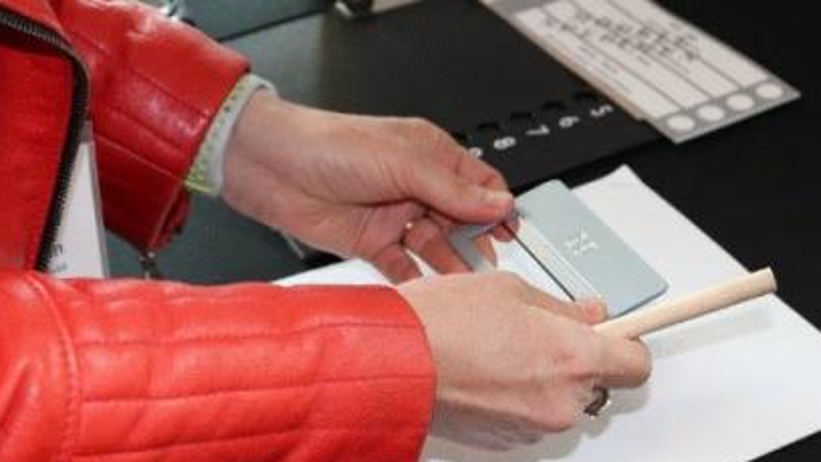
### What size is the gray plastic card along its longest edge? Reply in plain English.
Best guess, 3.4 inches.

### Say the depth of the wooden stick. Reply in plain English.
Roughly 31.0 inches from the viewpoint.

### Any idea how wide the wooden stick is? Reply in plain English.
Looks like 0.3 inches.

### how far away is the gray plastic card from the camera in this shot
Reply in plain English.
About 34.4 inches from the camera.

